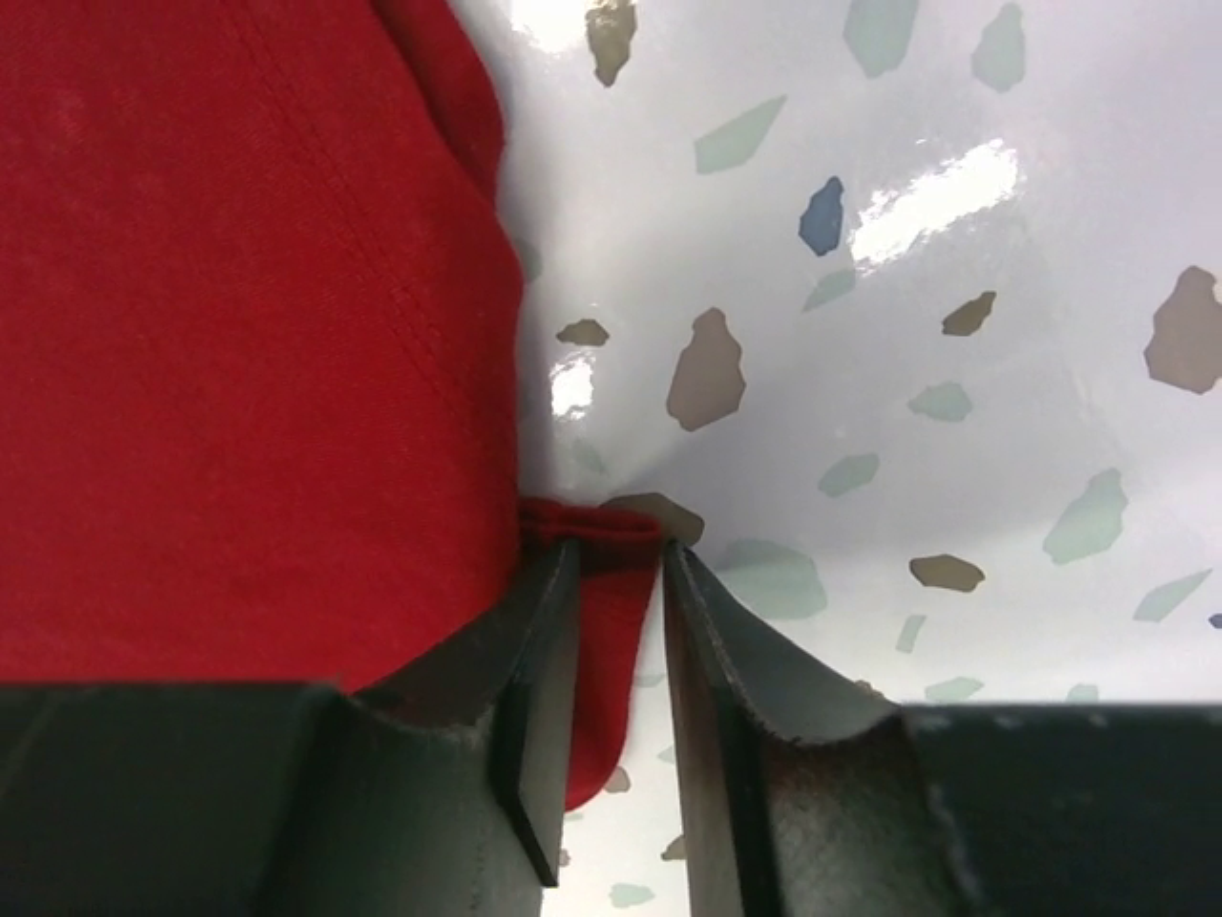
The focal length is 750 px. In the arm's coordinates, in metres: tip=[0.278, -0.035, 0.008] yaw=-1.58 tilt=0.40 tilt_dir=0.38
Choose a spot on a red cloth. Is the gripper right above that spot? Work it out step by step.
Red cloth: pixel (260, 281)
Going straight down, the gripper lands at: (619, 559)
Error right in the image: about -0.062 m
Error up in the image: about 0.053 m
Image right, in the arm's axes = (cos(yaw), sin(yaw)) = (cos(-1.58), sin(-1.58)) = (-0.009, -1.000)
Image up, in the arm's axes = (-sin(yaw), cos(yaw)) = (1.000, -0.009)
Move = error right * image right + error up * image up = -0.062 * (-0.009, -1.000) + 0.053 * (1.000, -0.009) = (0.054, 0.062) m
Target = tip + move = (0.278, -0.035) + (0.054, 0.062) = (0.332, 0.027) m
Distance to move = sqrt(0.054^2 + 0.062^2) = 0.082 m
Lined up (within 0.02 m)? 0.082 >= 0.02, so no
